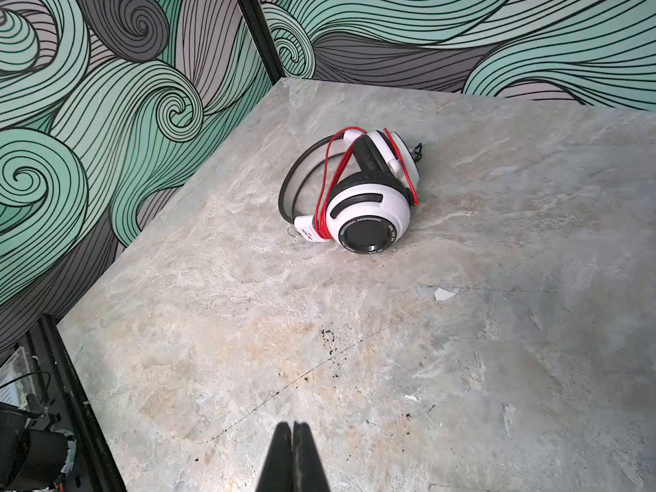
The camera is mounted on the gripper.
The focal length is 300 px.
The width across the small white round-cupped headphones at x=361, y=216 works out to 13.6cm.
